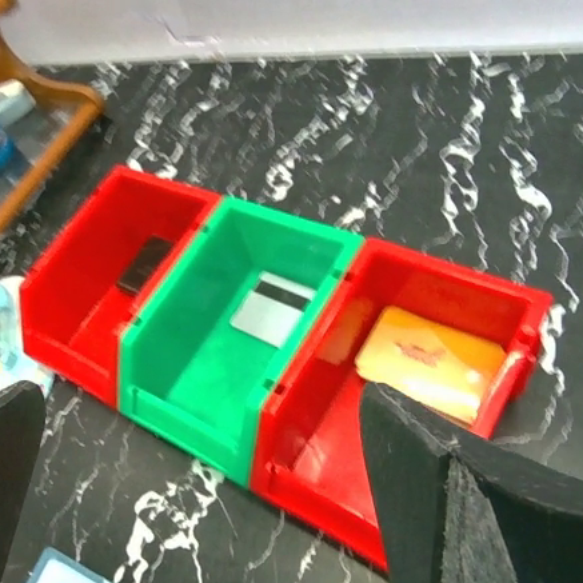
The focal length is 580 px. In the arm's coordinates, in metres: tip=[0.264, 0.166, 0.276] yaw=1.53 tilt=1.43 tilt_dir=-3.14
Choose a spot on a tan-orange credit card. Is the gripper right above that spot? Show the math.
Tan-orange credit card: pixel (432, 360)
Going straight down, the gripper lands at: (347, 558)
Error right in the image ≈ 0.075 m
Error up in the image ≈ 0.122 m
Image right, in the arm's axes = (cos(yaw), sin(yaw)) = (cos(1.53), sin(1.53)) = (0.041, 0.999)
Image up, in the arm's axes = (-sin(yaw), cos(yaw)) = (-0.999, 0.041)
Move = error right * image right + error up * image up = 0.075 * (0.041, 0.999) + 0.122 * (-0.999, 0.041) = (-0.119, 0.080) m
Goal = tip + move = (0.264, 0.166) + (-0.119, 0.080) = (0.145, 0.246) m
Distance to move = sqrt((-0.119)^2 + 0.080^2) = 0.143 m
Lined up (within 0.02 m)? 0.143 >= 0.02, so no
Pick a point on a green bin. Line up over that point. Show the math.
Green bin: pixel (216, 332)
Going straight down, the gripper lands at: (347, 558)
Error right in the image ≈ -0.085 m
Error up in the image ≈ 0.182 m
Image right, in the arm's axes = (cos(yaw), sin(yaw)) = (cos(1.53), sin(1.53)) = (0.041, 0.999)
Image up, in the arm's axes = (-sin(yaw), cos(yaw)) = (-0.999, 0.041)
Move = error right * image right + error up * image up = -0.085 * (0.041, 0.999) + 0.182 * (-0.999, 0.041) = (-0.185, -0.077) m
Goal = tip + move = (0.264, 0.166) + (-0.185, -0.077) = (0.079, 0.089) m
Distance to move = sqrt((-0.185)^2 + (-0.077)^2) = 0.200 m
Lined up already (within 0.02 m)? 0.200 >= 0.02, so no
